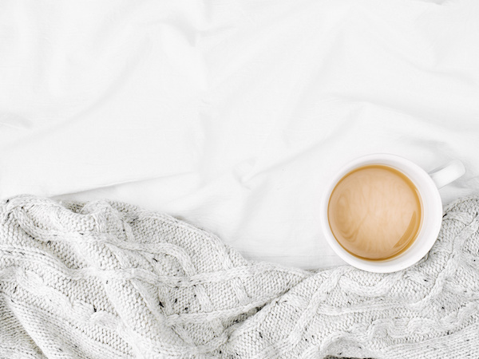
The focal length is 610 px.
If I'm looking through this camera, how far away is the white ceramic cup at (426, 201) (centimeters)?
about 49.2cm
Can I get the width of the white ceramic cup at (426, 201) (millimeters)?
about 91mm
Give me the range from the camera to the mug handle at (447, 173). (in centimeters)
about 47.8cm
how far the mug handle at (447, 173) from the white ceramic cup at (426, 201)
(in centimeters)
about 2.9cm
